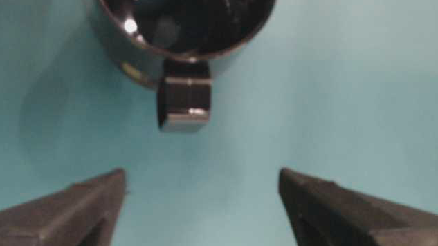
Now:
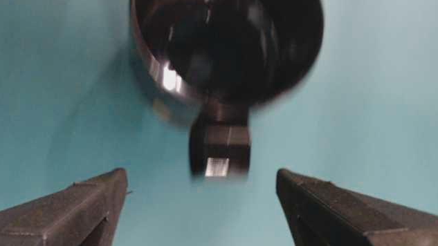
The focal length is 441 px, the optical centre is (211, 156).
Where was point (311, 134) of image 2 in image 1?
[277, 86]
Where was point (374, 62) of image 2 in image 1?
[337, 17]
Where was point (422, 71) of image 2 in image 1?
[383, 26]
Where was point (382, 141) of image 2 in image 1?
[347, 92]
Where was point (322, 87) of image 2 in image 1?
[288, 41]
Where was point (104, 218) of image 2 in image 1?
on the gripper
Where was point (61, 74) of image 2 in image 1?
[35, 31]
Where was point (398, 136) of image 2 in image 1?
[361, 87]
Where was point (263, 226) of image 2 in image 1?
[234, 173]
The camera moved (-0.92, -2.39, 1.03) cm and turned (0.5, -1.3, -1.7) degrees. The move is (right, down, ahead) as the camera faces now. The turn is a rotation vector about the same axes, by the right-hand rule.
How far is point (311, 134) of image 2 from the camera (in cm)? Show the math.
Same point in image 1: (277, 86)
Lens distortion: small
With the camera's turn undone = (277, 86) rotated by (-0.5, 1.3, 1.7) degrees = (289, 92)
Disparity in y = 92 - 134 = -42 px
Pixels from centre = 92 - 156 = -64 px
Depth = (focal length · move down - pixels from centre · move ahead) / disparity = (441 · (-2.39) - (-64) · 1.03) / (-42) = (-1053.99 - (-65.92)) / (-42) = -988.07 / (-42) = 23.5 cm
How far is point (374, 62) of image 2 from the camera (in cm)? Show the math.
Same point in image 1: (337, 17)
Lens distortion: small
With the camera's turn undone = (337, 17) rotated by (-0.5, 1.3, 1.7) degrees = (352, 24)
Disparity in y = 24 - 62 = -38 px
Pixels from centre = 24 - 156 = -132 px
Depth = (focal length · move down - pixels from centre · move ahead) / disparity = (441 · (-2.39) - (-132) · 1.03) / (-38) = (-1053.99 - (-135.96)) / (-38) = -918.03 / (-38) = 24.2 cm
